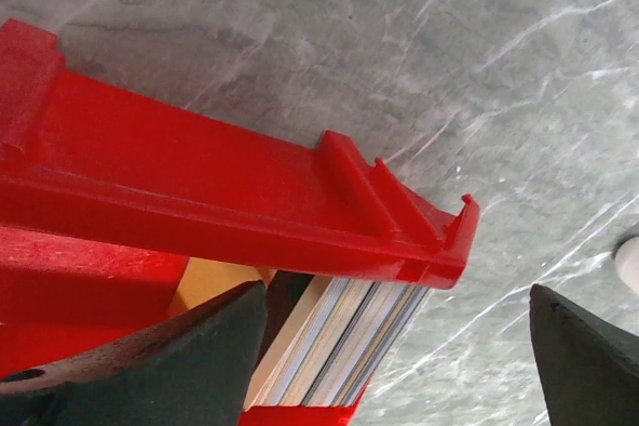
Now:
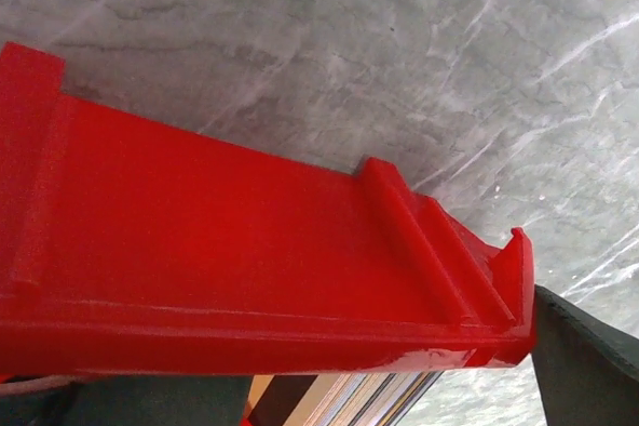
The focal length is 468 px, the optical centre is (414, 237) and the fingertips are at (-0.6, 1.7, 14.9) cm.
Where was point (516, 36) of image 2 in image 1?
[460, 25]
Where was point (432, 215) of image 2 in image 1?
[381, 174]
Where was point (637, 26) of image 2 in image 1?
[567, 19]
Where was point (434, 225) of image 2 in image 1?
[382, 181]
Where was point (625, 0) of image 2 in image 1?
out of view
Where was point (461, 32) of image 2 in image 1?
[411, 21]
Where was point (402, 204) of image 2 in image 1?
[351, 163]
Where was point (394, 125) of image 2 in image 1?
[358, 105]
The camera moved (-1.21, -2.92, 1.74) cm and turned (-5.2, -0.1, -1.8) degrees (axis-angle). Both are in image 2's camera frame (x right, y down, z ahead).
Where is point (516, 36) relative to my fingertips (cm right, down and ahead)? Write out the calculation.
In image 1: (460, 25)
Lens distortion: small
Without the rotation = (460, 25) rotated by (5.2, 0.1, 1.8) degrees = (471, -27)
Disparity in y = -27 - 36 = -63 px
Pixels from centre = -27 - 237 = -264 px
Depth = (focal length * move down - pixels from centre * move ahead) / disparity = (468 * (-2.92) - (-264) * 1.74) / (-63) = (-1366.56 - (-459.36)) / (-63) = -907.2 / (-63) = 14.4 cm
Right of the camera = (x - centre x) * depth / focal length = (516 - 414) * 14.4 / 468 = 3.1 cm
Down from the camera = (y - centre y) * depth / focal length = (36 - 237) * 14.4 / 468 = -6.2 cm
Offset = (right, down, depth) - fingertips = (3.1, -6.2, 14.4) - (-0.6, 1.7, 14.9) = (3.7, -7.9, -0.5) cm
If I closed now, would that point be between the fingertips? no
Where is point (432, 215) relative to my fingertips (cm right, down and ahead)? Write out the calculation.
In image 1: (381, 174)
Lens distortion: small
Without the rotation = (381, 174) rotated by (5.2, 0.1, 1.8) degrees = (384, 129)
Disparity in y = 129 - 215 = -86 px
Pixels from centre = 129 - 237 = -108 px
Depth = (focal length * move down - pixels from centre * move ahead) / disparity = (468 * (-2.92) - (-108) * 1.74) / (-86) = (-1366.56 - (-187.92)) / (-86) = -1178.64 / (-86) = 13.7 cm
Right of the camera = (x - centre x) * depth / focal length = (432 - 414) * 13.7 / 468 = 0.5 cm
Down from the camera = (y - centre y) * depth / focal length = (215 - 237) * 13.7 / 468 = -0.6 cm
Offset = (right, down, depth) - fingertips = (0.5, -0.6, 13.7) - (-0.6, 1.7, 14.9) = (1.1, -2.3, -1.2) cm
If I closed now, would that point be between the fingertips? no
